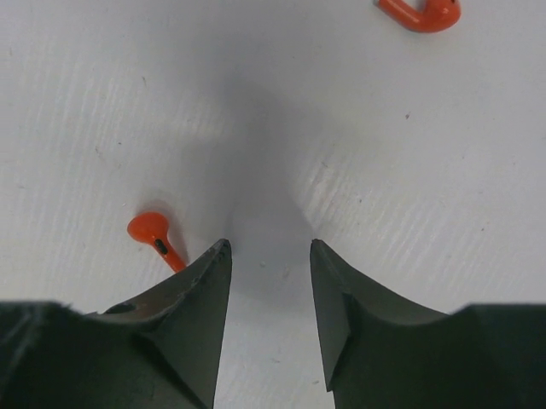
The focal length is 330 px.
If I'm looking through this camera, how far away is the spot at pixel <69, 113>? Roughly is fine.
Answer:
About 13 cm.
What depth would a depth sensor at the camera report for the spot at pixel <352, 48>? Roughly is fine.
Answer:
About 14 cm.
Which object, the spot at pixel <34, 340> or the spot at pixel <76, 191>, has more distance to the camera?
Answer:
The spot at pixel <76, 191>.
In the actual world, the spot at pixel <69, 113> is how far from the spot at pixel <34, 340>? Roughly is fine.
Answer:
About 13 cm.
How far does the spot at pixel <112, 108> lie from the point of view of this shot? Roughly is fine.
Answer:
About 13 cm.
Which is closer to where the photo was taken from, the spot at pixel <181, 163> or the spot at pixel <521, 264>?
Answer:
The spot at pixel <181, 163>.
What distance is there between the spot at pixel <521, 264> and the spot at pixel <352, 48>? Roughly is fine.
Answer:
About 14 cm.
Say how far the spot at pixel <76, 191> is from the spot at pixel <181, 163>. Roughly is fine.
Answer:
About 5 cm.
